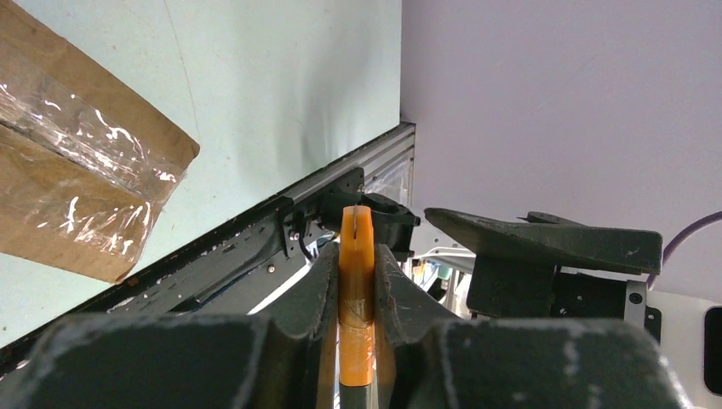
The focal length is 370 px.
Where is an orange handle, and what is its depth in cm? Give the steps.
Position in the image: (357, 227)
Edges: (355, 385), (357, 206)
Size in the image = √((357 − 355)² + (385 − 206)²) = 179 px
Actual size ≈ 5.6 cm
Distance from the camera = focal length × actual size ÷ size in the image = 370 × 5.6 ÷ 179 = 11.6 cm
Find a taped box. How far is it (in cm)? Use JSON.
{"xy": [96, 155], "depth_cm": 13.8}
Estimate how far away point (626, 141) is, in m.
0.577
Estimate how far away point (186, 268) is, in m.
0.391
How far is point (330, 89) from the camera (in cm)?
52.2
